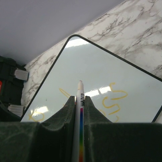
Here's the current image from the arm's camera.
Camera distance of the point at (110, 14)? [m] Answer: I'd say 0.571 meters.
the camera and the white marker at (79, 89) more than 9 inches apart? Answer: No
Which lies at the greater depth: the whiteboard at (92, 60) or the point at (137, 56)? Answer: Looks like the point at (137, 56).
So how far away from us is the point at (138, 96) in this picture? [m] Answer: The depth is 0.318 meters.
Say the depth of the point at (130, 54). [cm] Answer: 44.1 centimeters, roughly.
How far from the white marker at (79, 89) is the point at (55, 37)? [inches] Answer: Somewhere around 24.3 inches.
